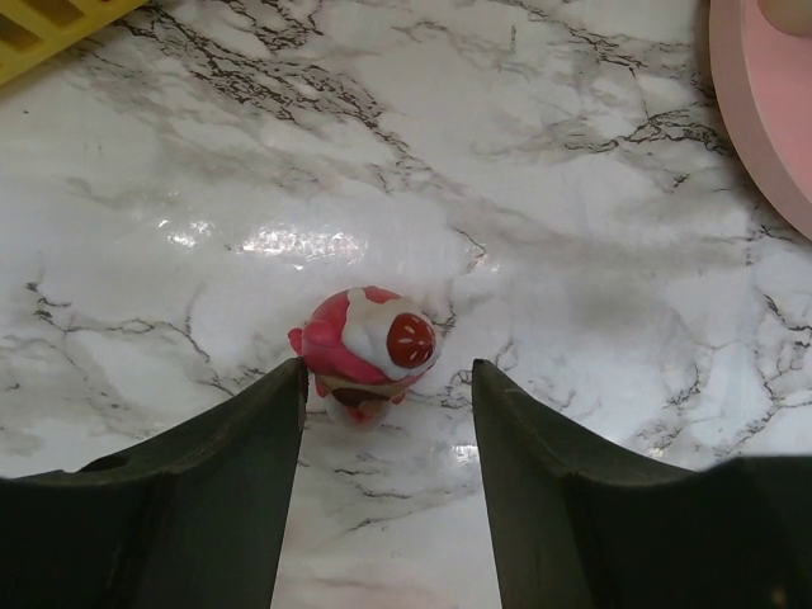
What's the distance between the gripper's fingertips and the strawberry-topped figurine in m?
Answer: Straight-line range from the fingertips to the strawberry-topped figurine: 0.018 m.
